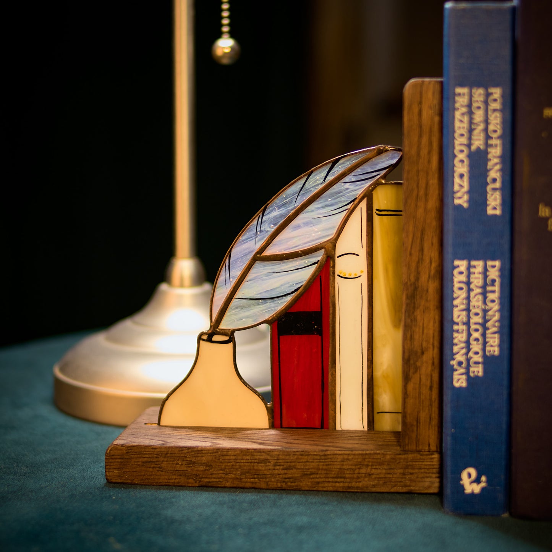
For the log: distance between the stained glass quill feather near [292, 238] and the lamp base near [148, 357] (inches)? Just the number. 4.6
What is the distance between the wooden bookend base near [268, 459] and the stained glass bookend near [318, 336], measured point to point (inches)? Just the number. 2.2
At what distance from the camera does the stained glass quill feather near [292, 238] appear (inches)? Just the number. 15.8
From where this photo was taken, how far away is the lamp base near [148, 357] (inches)? Just the number. 18.7
